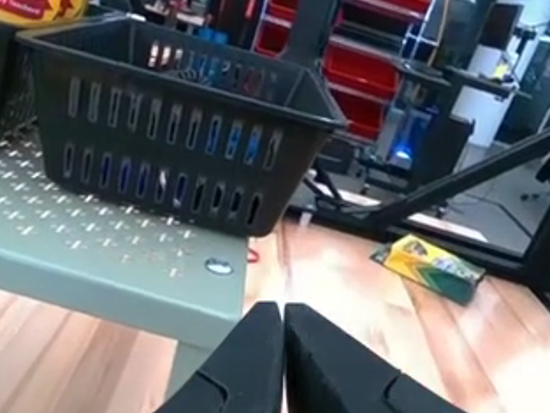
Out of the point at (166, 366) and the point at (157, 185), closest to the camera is the point at (157, 185).
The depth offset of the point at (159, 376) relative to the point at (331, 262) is -26 cm.
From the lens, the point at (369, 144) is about 399 cm away.
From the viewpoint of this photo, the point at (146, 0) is 278 cm away.
